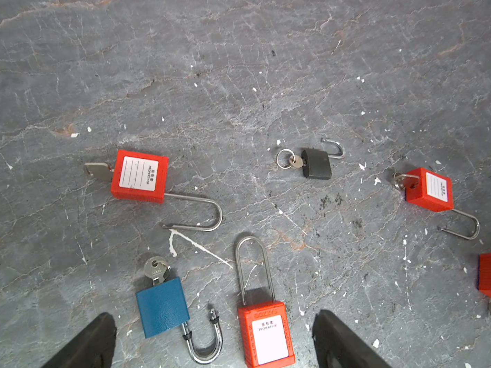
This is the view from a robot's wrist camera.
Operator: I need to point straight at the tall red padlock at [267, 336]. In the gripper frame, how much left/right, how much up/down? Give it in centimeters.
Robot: right: 4.5 cm; down: 9.8 cm
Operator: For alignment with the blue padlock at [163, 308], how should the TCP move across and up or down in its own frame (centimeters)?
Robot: left: 4.1 cm; down: 7.5 cm
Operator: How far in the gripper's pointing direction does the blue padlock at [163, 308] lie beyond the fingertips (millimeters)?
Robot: 71 mm
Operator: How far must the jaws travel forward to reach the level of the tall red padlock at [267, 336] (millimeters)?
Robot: 63 mm
